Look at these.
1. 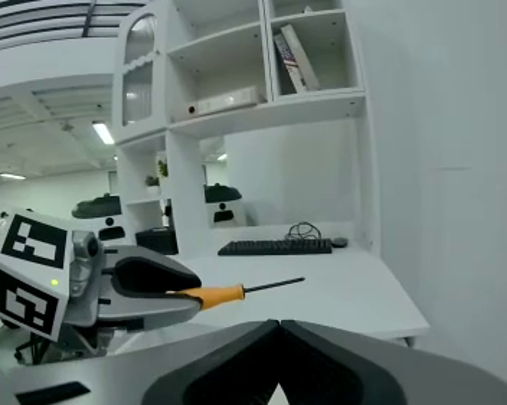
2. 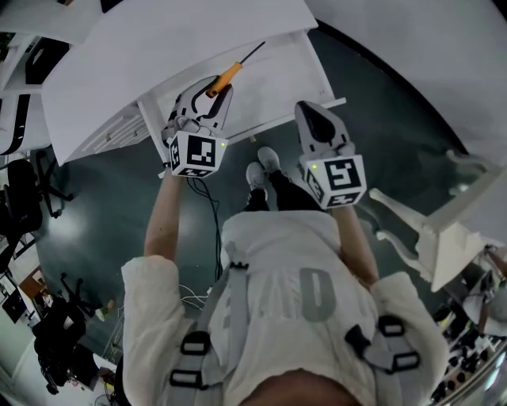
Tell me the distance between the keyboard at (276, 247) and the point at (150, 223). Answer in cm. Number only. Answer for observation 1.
59.9
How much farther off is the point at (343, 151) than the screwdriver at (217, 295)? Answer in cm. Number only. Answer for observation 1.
73.2
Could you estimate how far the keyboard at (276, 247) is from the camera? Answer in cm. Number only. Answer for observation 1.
79.7
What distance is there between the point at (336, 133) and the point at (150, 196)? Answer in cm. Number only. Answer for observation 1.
88.3
